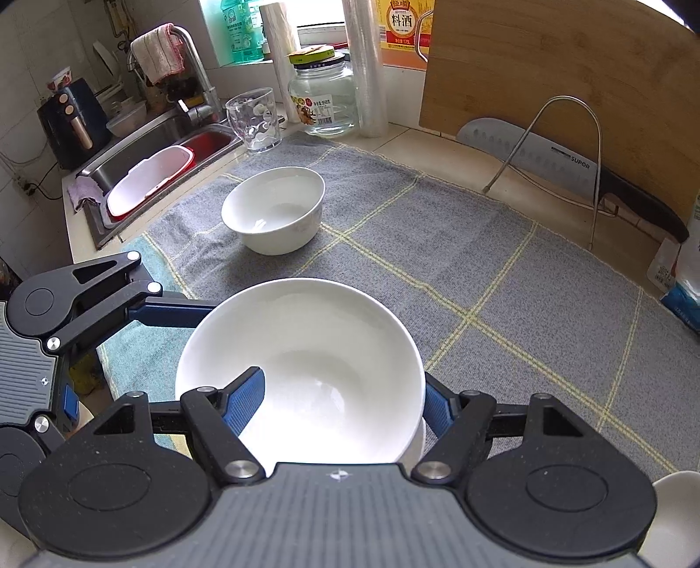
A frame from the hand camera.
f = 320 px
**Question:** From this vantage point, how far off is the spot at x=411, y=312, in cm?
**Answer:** About 26.7 cm.

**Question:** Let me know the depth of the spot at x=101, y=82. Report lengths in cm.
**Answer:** Roughly 94.7 cm from the viewpoint.

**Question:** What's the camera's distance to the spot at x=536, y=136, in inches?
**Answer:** About 10.4 in.

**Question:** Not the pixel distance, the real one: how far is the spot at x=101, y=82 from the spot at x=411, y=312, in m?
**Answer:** Roughly 1.685 m in a straight line.

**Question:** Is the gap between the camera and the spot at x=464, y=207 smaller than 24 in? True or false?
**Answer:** True

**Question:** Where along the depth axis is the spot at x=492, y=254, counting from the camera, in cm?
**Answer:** It's 29.1 cm away.

